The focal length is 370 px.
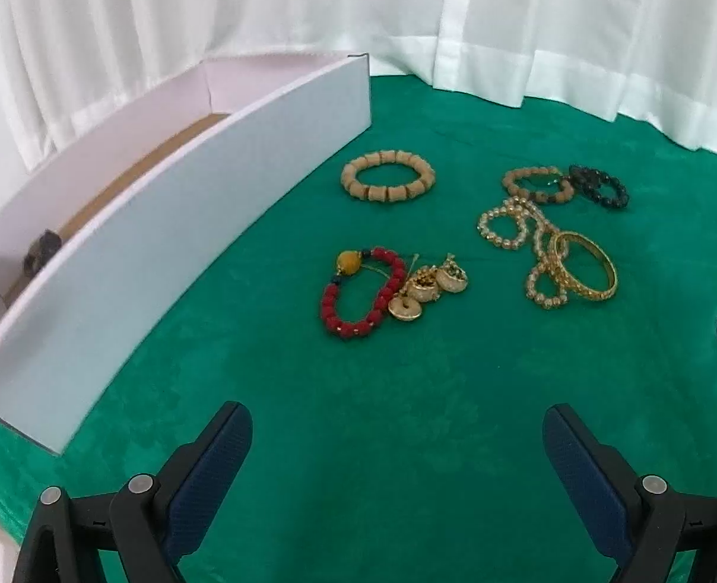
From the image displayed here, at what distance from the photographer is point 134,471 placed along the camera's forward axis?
18.3cm

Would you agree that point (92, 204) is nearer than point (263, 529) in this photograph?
No

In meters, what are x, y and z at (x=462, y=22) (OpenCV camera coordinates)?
(0.146, -0.417, 0.434)

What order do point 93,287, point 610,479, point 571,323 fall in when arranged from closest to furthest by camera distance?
point 610,479 < point 93,287 < point 571,323

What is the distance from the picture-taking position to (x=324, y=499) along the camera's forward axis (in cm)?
16.9

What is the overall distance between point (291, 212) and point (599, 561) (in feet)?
1.161

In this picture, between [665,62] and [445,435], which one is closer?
[445,435]

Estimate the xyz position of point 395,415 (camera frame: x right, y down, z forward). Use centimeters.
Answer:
(2.0, 7.0, 19.8)

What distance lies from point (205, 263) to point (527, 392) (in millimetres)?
263

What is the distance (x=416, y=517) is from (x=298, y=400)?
0.096 meters

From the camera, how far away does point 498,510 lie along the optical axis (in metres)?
0.154

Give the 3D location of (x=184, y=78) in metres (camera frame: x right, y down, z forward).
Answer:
(-0.284, -0.335, 0.461)

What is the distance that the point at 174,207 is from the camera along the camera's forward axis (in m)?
0.241

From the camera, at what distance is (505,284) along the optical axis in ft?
0.828

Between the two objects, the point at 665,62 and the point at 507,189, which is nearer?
the point at 507,189

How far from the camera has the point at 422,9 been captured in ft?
1.457

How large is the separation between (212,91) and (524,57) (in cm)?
48.7

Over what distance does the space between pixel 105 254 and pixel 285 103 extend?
199mm

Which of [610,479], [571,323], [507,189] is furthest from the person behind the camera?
[507,189]

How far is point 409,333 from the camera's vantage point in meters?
0.233

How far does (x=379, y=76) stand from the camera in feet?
1.825

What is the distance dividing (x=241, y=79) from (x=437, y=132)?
304 mm

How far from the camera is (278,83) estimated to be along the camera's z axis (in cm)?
43.8
